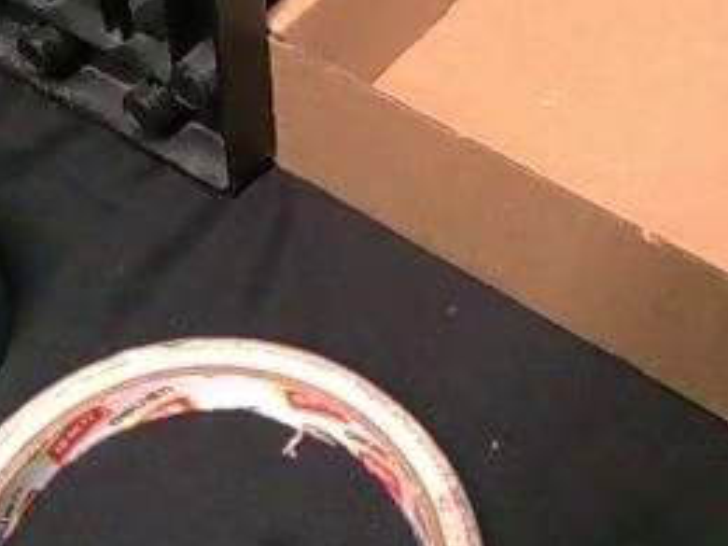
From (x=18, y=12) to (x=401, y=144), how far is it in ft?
0.332

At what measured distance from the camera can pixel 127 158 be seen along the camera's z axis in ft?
0.809

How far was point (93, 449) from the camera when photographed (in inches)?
7.98

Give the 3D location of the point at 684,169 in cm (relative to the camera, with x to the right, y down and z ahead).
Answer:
(7.2, -2.3, 24.6)

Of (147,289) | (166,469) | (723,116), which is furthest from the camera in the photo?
(723,116)

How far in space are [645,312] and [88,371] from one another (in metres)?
0.102

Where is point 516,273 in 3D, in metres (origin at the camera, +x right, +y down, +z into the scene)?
(0.030, 0.000, 0.216)

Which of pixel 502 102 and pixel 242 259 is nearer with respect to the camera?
pixel 242 259

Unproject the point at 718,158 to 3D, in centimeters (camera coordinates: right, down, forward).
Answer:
(8.1, -2.6, 24.9)

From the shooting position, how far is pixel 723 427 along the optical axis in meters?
0.205

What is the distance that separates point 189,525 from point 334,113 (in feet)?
0.274

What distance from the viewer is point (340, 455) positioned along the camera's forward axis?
0.664 feet

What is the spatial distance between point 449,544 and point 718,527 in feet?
0.161

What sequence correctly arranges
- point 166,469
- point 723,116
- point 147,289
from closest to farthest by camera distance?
point 166,469 < point 147,289 < point 723,116

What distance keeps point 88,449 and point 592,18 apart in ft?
0.536

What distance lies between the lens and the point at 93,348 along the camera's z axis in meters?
0.215

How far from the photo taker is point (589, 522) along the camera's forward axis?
0.194 meters

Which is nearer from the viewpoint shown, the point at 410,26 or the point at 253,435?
the point at 253,435

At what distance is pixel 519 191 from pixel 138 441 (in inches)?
3.27

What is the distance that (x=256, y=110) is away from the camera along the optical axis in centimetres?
22.7

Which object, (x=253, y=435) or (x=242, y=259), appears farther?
(x=242, y=259)

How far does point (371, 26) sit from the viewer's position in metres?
0.247

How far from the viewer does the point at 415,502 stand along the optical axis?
19.1 cm
